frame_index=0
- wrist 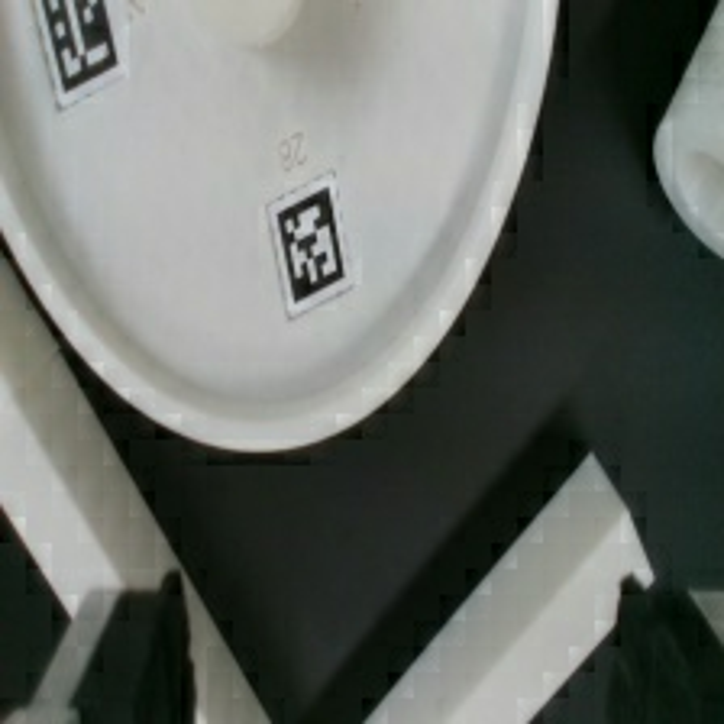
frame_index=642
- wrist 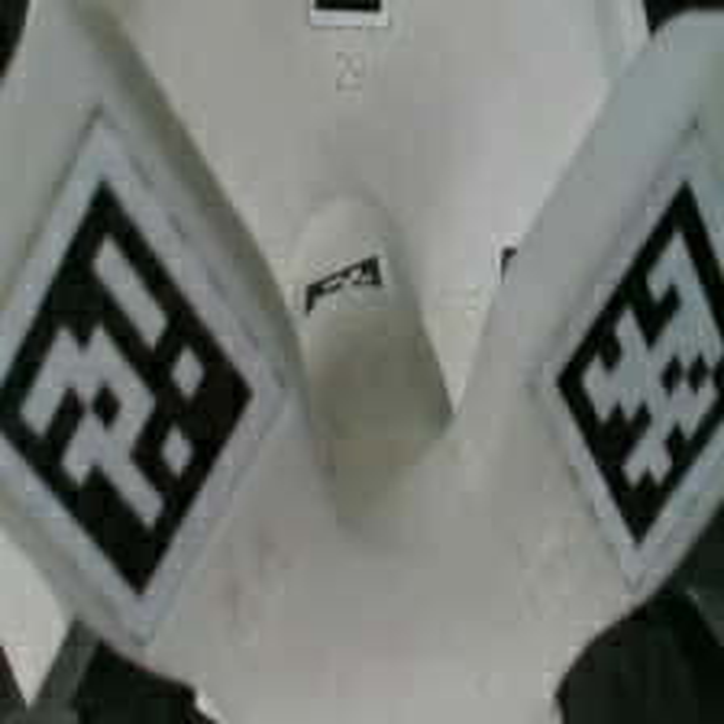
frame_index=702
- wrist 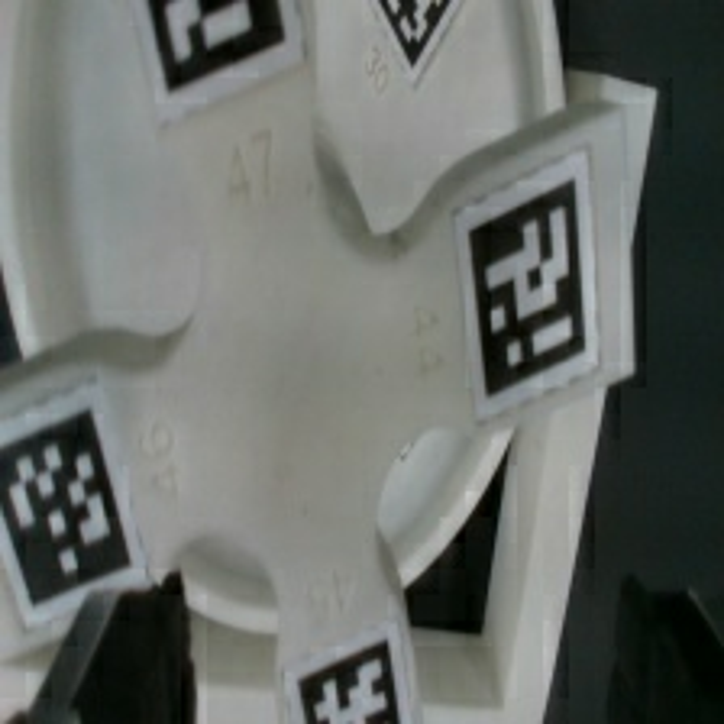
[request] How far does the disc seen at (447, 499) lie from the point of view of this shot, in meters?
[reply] 0.225 meters
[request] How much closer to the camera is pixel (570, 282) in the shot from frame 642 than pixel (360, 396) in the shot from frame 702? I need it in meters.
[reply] 0.038 meters
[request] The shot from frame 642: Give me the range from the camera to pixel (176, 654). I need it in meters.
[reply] 0.061 meters
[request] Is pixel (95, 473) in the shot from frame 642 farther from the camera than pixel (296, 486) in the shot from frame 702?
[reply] nope
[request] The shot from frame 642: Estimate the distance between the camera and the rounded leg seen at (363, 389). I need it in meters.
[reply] 0.081 meters
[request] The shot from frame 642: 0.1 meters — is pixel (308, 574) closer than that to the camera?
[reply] yep
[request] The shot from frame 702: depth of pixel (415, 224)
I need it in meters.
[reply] 0.095 meters
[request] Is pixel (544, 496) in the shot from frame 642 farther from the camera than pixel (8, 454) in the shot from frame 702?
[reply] nope
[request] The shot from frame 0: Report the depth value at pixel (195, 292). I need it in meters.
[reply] 0.189 meters
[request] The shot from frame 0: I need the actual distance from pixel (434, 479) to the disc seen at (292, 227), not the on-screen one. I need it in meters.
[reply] 0.080 meters
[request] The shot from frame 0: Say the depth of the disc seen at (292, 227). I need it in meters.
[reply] 0.186 meters
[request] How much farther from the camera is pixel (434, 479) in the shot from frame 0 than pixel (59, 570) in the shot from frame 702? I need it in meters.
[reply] 0.108 meters
